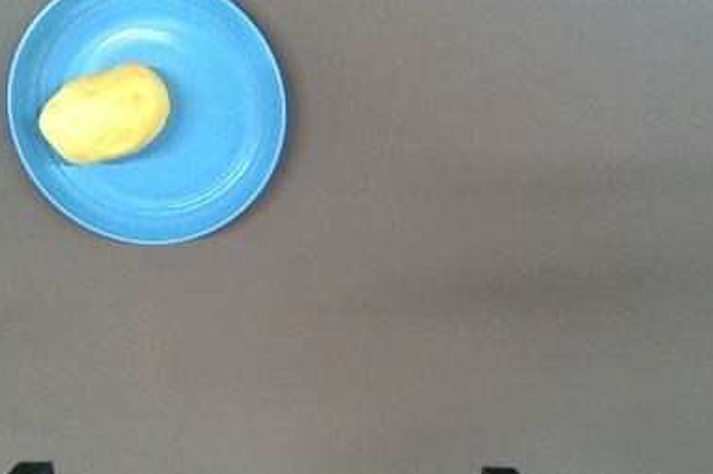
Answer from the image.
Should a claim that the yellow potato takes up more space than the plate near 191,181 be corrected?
Yes
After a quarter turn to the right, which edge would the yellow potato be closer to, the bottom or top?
Top
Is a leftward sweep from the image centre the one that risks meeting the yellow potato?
Yes
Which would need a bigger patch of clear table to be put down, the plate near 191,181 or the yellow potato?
The plate
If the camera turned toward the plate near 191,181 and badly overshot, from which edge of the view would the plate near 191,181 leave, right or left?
Right
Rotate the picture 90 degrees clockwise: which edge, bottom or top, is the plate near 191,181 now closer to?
Top
